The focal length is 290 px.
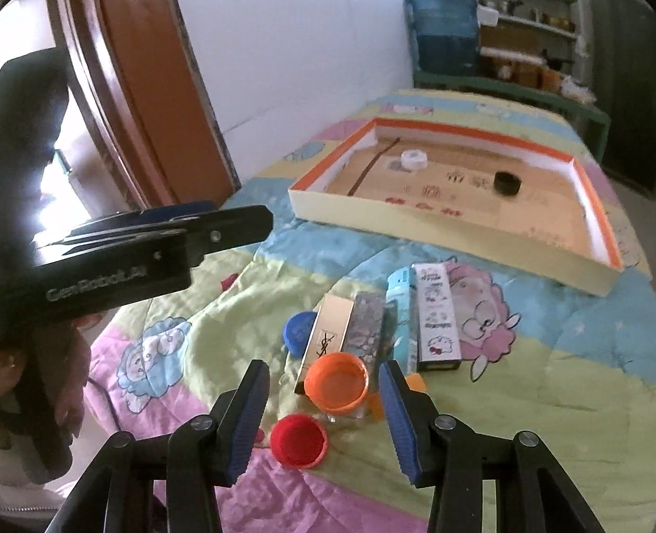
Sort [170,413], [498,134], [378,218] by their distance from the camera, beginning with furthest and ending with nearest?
[498,134] > [378,218] > [170,413]

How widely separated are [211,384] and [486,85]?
1186 mm

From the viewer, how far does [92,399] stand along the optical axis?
0.167m

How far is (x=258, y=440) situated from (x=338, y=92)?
583mm

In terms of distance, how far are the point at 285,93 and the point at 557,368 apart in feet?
1.527

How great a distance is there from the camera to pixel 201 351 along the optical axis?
187 millimetres

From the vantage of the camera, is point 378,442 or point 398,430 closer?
point 398,430

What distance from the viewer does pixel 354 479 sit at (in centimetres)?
11.6

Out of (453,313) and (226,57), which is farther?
(226,57)

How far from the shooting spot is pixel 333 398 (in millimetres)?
127

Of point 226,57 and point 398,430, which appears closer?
point 398,430

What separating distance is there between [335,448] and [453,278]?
13.8 cm

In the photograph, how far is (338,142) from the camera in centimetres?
41.4

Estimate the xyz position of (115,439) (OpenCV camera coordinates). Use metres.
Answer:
(-0.064, 0.050, 0.056)

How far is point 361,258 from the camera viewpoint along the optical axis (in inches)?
8.90

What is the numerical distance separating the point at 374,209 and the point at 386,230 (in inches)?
0.86

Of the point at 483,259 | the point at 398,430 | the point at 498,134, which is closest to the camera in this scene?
the point at 398,430

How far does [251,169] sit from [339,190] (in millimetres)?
147

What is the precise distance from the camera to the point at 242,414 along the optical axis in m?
0.080

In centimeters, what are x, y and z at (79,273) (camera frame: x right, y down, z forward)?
(-7.2, 0.0, 6.0)

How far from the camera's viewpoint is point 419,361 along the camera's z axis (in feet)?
0.486

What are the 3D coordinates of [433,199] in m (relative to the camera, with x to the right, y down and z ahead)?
(0.102, -0.067, 0.263)

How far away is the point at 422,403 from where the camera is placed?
0.276 ft
